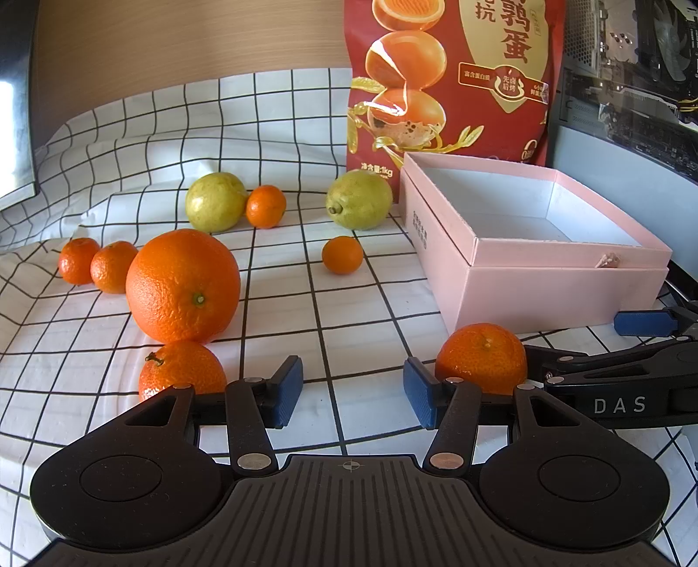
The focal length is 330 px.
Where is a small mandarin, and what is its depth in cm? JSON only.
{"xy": [343, 253], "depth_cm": 23.4}
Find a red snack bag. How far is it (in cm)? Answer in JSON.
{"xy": [449, 75], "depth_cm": 27.4}
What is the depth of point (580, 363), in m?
0.119
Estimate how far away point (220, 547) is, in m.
0.036
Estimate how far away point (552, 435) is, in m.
0.062
